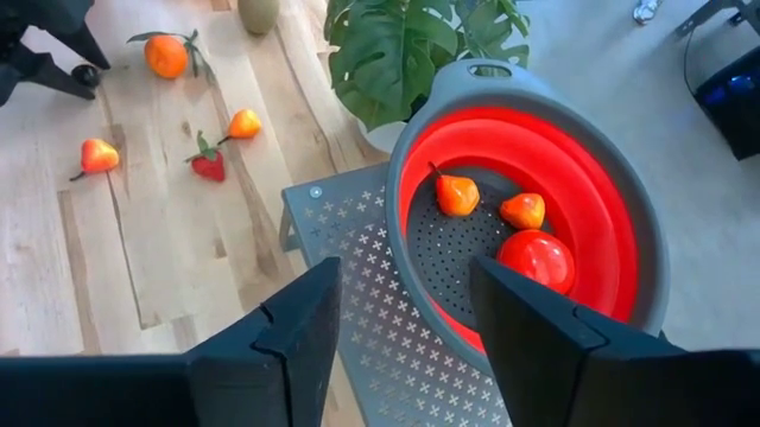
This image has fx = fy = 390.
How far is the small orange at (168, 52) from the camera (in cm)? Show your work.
True size ≈ 4.2 cm
Opposite edges: (152, 69), (179, 42)
Apparent size = √((179 - 152)² + (69 - 42)²) = 38 px
Depth = focal length · true size / apparent size = 390 · 4.2 / 38 = 43.1 cm
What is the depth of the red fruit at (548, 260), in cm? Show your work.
True size ≈ 5.1 cm
Opposite edges: (507, 239), (574, 273)
Apparent size = √((574 - 507)² + (273 - 239)²) = 75 px
Depth = focal length · true size / apparent size = 390 · 5.1 / 75 = 26.5 cm
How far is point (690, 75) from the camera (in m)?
2.30
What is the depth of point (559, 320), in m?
0.07
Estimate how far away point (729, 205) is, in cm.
199.5
